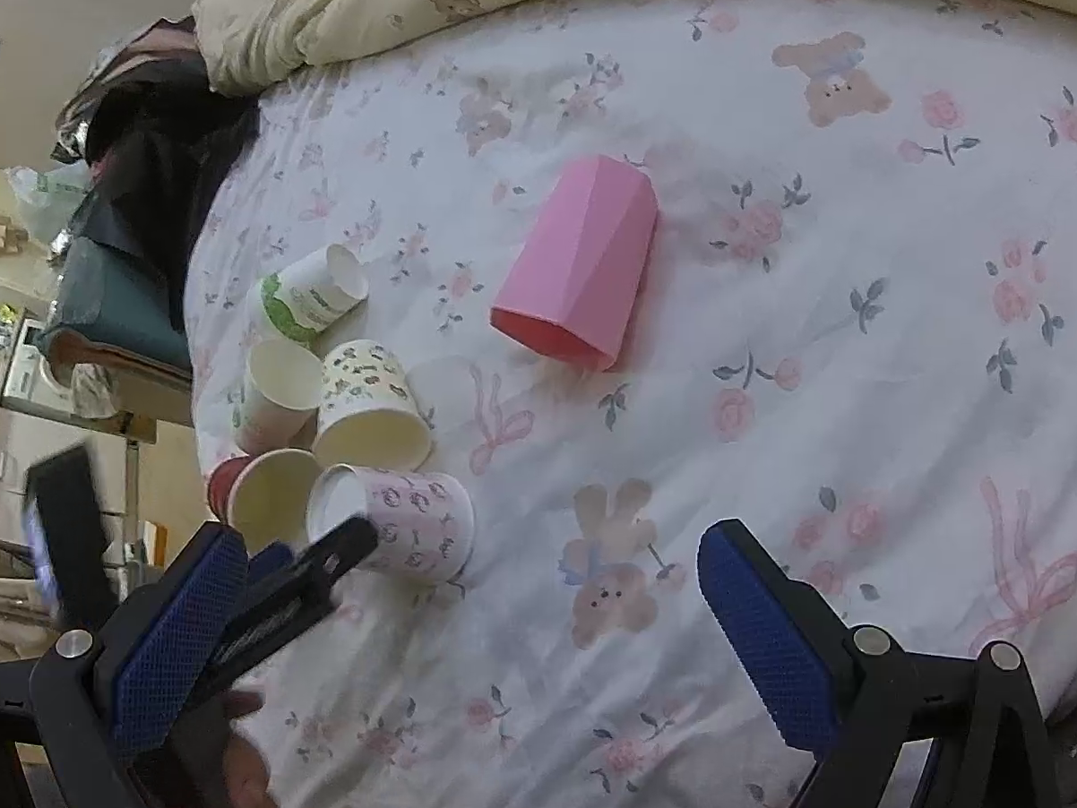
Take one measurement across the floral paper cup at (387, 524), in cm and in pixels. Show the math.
True size ~ 9.3 cm
Endpoints: (306, 516), (474, 533)
Size in the image = sqrt((474 - 306)**2 + (533 - 516)**2) = 169 px
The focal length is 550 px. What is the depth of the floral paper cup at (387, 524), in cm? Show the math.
Depth = focal length * true size / size in the image = 550 * 9.3 / 169 = 30.3 cm
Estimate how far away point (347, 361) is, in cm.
33.7
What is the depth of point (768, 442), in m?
0.200
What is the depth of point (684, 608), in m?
0.200
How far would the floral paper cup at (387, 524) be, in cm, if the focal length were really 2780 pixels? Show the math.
Depth = focal length * true size / size in the image = 2780 * 9.3 / 169 = 153.0 cm
